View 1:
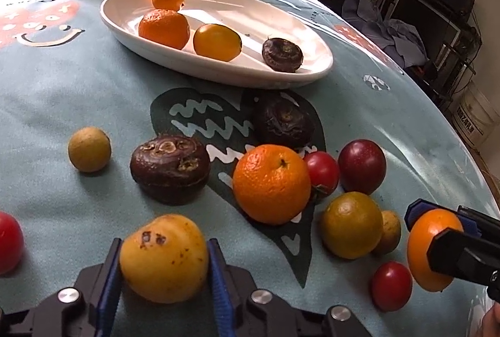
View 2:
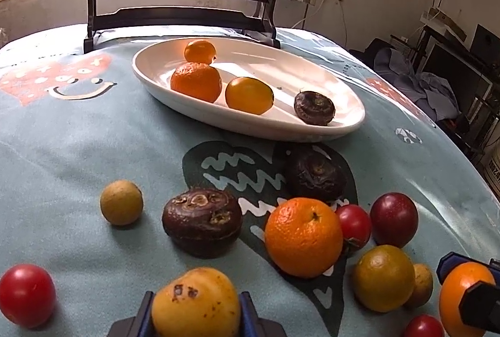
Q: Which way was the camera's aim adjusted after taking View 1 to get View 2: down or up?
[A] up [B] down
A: [A]
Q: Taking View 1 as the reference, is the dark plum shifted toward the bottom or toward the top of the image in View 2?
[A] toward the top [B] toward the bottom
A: [B]
